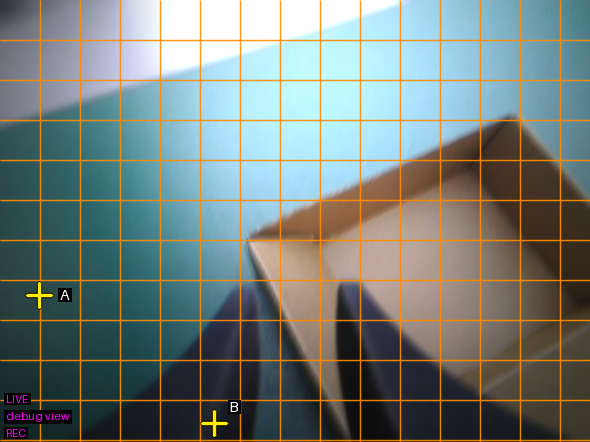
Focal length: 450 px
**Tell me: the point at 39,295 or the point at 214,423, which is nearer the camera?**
the point at 214,423

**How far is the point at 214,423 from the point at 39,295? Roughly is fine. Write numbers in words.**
twenty inches

